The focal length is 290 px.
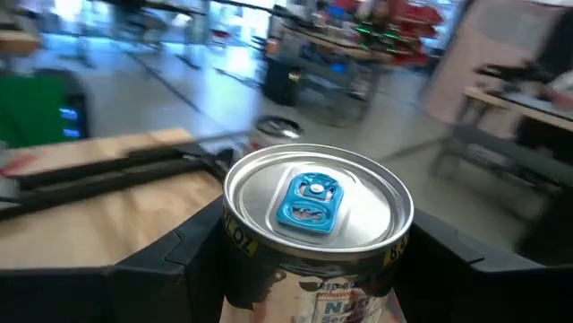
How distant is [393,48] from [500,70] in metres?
1.191

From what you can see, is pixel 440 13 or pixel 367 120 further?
pixel 440 13

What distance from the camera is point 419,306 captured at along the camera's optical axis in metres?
0.075

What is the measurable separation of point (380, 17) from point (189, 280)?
4228 mm

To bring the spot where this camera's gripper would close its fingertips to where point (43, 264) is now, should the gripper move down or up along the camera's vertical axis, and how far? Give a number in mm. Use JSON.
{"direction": "down", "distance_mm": 106}

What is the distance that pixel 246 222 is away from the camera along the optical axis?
6.8 centimetres

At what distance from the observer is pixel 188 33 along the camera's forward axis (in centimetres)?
445.8

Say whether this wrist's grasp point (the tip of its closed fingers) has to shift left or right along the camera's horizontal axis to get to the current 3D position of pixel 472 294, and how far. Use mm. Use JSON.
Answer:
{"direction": "right", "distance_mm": 26}

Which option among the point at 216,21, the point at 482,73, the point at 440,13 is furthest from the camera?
the point at 216,21

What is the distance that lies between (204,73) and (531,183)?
390.3 cm

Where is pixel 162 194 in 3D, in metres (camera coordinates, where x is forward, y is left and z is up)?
(0.488, 0.205, -0.060)

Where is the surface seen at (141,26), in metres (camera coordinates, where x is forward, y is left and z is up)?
(3.883, 1.934, 1.769)

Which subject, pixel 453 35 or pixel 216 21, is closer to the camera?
pixel 453 35

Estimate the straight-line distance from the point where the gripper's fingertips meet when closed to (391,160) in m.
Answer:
2.944

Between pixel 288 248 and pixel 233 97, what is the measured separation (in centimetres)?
357.7

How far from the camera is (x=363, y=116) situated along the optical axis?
3691mm

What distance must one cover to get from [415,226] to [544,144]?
295.4cm

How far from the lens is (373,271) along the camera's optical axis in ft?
0.219

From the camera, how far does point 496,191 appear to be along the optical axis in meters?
2.670

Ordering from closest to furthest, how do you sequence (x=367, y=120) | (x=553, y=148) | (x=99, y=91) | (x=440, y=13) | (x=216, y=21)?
(x=553, y=148)
(x=99, y=91)
(x=367, y=120)
(x=440, y=13)
(x=216, y=21)

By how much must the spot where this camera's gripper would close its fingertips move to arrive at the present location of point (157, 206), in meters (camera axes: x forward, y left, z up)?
(0.348, 0.212, -0.058)

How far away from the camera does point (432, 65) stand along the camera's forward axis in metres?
4.558

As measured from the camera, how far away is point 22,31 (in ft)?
3.644

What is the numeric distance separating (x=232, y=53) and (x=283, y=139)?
16.857 ft

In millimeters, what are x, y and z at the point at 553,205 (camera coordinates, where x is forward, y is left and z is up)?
(1745, -1632, -289)

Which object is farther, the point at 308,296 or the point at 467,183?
the point at 467,183

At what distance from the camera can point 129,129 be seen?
235.1cm
